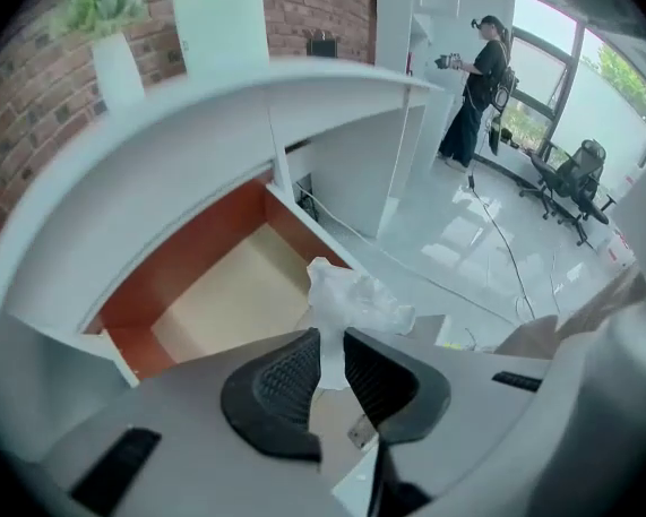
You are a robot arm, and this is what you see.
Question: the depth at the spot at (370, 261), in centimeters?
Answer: Approximately 85.8 centimeters.

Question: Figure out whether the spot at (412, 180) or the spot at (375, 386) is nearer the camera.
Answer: The spot at (375, 386).

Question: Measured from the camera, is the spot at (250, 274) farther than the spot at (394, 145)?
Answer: Nope.

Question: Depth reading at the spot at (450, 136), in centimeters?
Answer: Approximately 119.9 centimeters.

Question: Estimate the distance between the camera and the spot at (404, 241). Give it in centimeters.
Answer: Approximately 91.8 centimeters.

